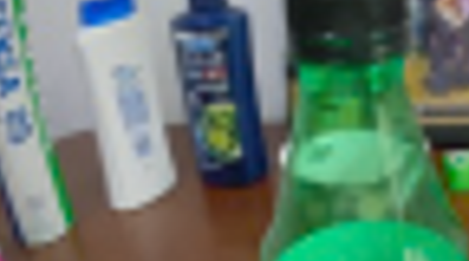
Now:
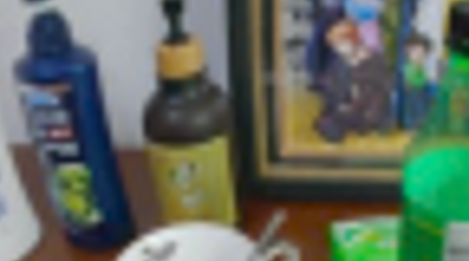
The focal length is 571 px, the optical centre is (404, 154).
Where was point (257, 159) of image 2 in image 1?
hidden
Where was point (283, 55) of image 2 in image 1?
hidden
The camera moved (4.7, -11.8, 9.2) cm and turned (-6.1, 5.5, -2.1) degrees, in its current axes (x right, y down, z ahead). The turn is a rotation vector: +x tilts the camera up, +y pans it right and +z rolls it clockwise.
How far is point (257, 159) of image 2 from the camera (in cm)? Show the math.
Match in image 1: hidden, so can't triangulate
Depth by eye ≈ 50.0 cm
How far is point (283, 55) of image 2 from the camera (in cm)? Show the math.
Match in image 1: hidden, so can't triangulate
Depth by eye ≈ 48.0 cm
